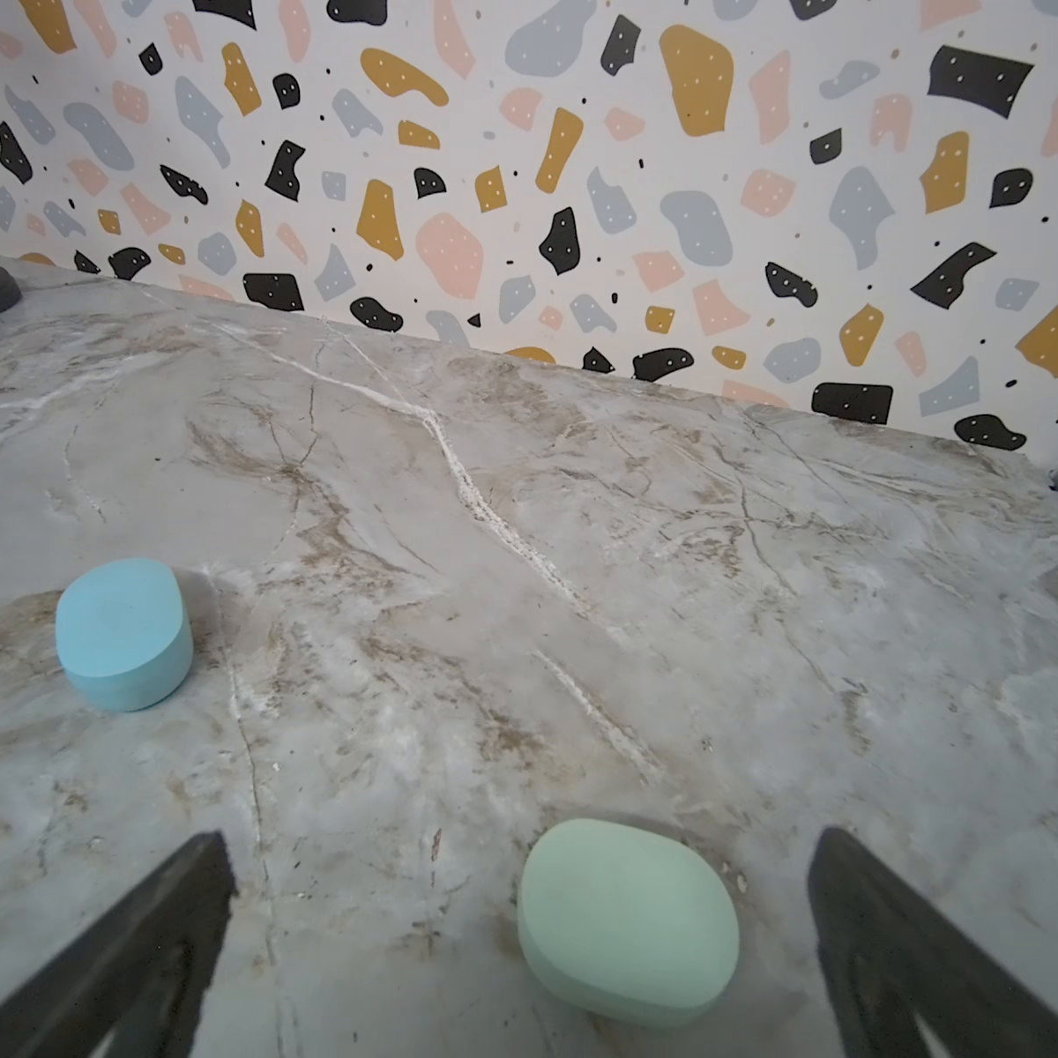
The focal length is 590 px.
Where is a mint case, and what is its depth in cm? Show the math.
Pixel: (628, 915)
Edge pixels: (518, 891), (739, 957)
Size in pixels = sqrt((739 - 518)^2 + (957 - 891)^2) = 231 px
Real size ≈ 6.0 cm
Depth = focal length * real size / size in pixels = 590 * 6.0 / 231 = 15.3 cm
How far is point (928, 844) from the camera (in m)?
0.204
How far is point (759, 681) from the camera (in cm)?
25.2
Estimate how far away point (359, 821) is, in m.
0.195
